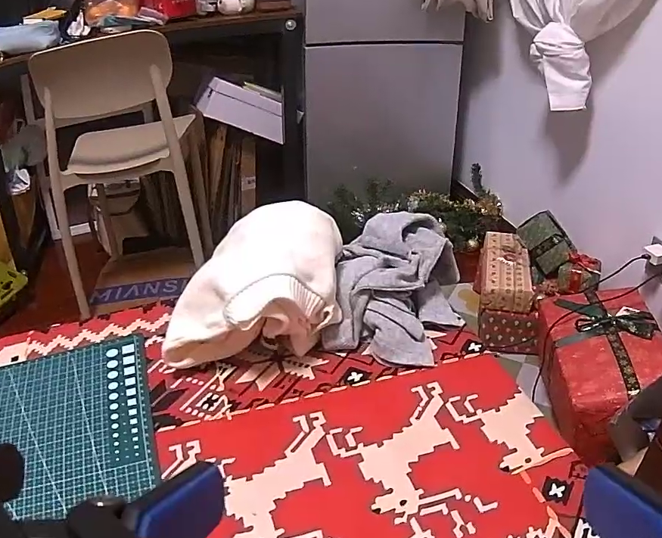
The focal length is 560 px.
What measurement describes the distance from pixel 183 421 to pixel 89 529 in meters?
0.434

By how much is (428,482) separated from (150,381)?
29.0 centimetres

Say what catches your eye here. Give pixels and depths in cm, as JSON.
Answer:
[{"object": "red blanket", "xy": [380, 440], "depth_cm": 46.0}]

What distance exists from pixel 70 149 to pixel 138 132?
0.542 meters

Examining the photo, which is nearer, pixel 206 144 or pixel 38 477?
pixel 38 477

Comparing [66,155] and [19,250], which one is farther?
[66,155]

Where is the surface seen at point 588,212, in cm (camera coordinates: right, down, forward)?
(66.9, -16.1, 137.3)

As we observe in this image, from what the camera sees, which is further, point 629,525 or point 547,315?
point 547,315

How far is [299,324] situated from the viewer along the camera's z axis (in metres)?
0.525

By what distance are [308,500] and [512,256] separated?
1056 millimetres

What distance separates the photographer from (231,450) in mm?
457

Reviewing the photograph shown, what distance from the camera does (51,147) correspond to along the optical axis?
1.214m

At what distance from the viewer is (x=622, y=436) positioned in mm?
851

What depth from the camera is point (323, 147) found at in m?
1.715

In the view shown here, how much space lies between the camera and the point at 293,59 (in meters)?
1.595

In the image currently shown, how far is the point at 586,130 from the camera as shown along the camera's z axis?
1320 millimetres

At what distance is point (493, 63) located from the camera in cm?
164.7

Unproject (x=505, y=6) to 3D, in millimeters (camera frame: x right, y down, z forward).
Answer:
(495, -805, 1514)
